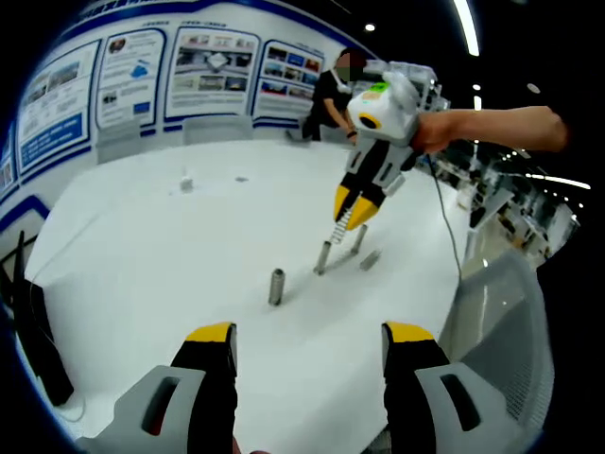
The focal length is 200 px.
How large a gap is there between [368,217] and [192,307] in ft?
0.82

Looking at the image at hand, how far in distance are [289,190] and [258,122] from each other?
6.763 feet

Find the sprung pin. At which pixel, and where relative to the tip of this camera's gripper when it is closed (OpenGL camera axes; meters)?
[275,287], offset (-0.038, -0.005, -0.107)

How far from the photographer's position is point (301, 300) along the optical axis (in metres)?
0.26

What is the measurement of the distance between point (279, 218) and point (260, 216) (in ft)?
0.13

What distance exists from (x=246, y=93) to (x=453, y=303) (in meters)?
2.46

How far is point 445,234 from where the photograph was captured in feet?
1.75

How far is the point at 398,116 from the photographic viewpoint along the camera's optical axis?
171 millimetres

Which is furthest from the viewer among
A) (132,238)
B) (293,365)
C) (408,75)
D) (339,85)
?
(408,75)

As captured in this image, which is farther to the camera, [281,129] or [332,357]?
[281,129]

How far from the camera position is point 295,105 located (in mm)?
2288

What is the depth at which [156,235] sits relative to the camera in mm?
291

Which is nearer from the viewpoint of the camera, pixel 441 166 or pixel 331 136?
pixel 331 136

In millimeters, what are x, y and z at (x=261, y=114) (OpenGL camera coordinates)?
(-535, 1409, -2088)

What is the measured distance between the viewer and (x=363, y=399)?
154mm

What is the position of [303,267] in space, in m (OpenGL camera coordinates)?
(-0.003, -0.056, -0.314)

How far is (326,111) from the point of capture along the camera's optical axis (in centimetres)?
135.8

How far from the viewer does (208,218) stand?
0.37 meters
